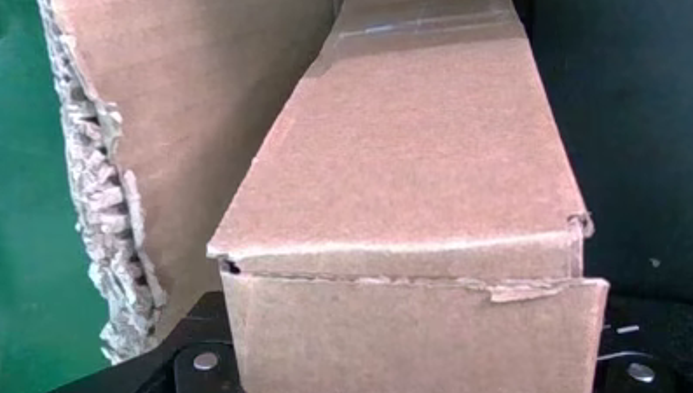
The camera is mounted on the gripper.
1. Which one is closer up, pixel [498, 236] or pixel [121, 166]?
Pixel [498, 236].
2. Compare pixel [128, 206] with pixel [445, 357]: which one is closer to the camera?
Pixel [445, 357].
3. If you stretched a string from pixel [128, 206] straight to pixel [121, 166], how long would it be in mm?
Around 14 mm.
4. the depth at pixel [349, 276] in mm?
Around 114 mm.
